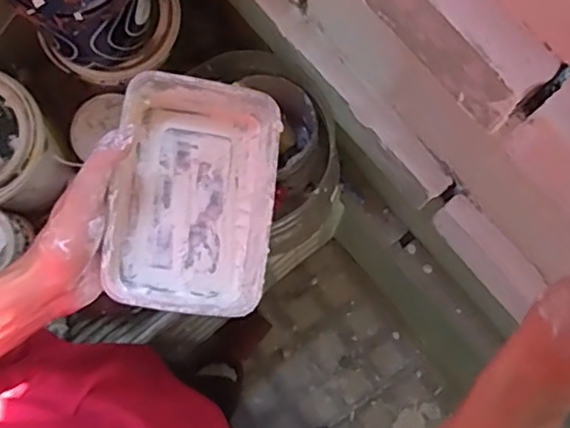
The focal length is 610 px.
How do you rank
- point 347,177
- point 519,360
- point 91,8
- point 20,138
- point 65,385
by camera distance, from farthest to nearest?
point 347,177, point 20,138, point 91,8, point 65,385, point 519,360

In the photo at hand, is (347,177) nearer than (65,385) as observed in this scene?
No

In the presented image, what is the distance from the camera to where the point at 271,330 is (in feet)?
4.699

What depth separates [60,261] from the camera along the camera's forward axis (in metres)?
0.396

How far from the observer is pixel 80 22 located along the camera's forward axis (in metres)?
0.643

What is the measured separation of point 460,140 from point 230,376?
0.883m

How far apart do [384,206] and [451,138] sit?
294 mm

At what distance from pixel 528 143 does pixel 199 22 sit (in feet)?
2.276

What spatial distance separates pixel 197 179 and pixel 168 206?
1.23 inches

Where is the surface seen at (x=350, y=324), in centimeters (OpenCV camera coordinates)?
(15.3, 25.8, 143.4)

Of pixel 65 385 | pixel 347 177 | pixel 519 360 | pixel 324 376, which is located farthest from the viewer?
pixel 324 376

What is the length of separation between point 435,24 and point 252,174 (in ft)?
0.594

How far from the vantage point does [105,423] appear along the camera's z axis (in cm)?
43.3

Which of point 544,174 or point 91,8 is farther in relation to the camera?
point 91,8

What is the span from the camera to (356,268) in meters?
1.470

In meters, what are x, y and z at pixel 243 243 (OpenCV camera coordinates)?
(-0.032, 0.024, 0.483)

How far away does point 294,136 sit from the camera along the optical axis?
884 millimetres

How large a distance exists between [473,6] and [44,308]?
370mm

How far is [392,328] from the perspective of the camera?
1.431 m

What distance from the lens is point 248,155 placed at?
49.6 centimetres

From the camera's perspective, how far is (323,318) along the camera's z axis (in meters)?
1.434

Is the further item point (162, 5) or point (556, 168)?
point (162, 5)

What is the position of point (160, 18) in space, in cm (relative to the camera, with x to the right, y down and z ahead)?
(-16.4, -25.8, 81.2)
